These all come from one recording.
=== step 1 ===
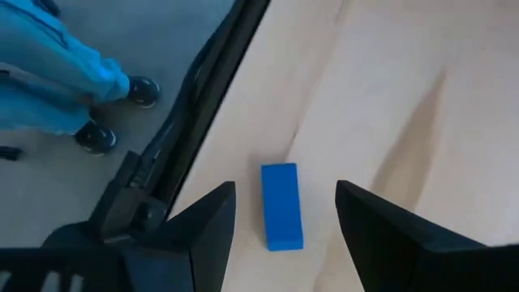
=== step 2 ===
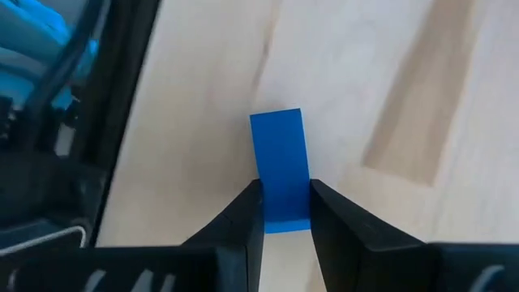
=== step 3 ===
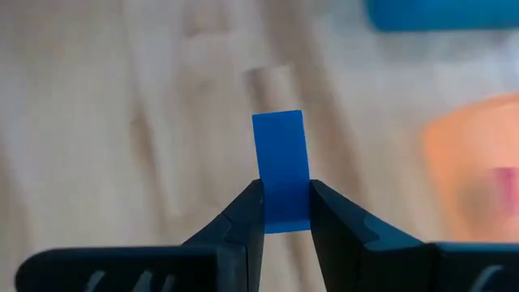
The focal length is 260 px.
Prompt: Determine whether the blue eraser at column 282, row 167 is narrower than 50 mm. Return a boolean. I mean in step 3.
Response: true

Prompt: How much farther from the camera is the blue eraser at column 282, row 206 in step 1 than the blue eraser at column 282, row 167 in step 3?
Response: 55 mm

